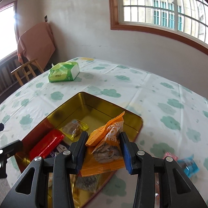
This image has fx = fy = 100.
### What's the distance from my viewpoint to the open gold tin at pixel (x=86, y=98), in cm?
Looks like 26.3 centimeters.

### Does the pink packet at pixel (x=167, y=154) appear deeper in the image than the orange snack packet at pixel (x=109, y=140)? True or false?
true

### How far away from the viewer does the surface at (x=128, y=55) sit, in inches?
I'd estimate 42.9 inches.

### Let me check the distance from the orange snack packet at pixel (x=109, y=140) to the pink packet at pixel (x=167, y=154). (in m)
Around 0.144 meters, point to point.

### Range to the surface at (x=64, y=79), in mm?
Around 403 millimeters.

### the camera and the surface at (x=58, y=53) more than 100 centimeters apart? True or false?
true

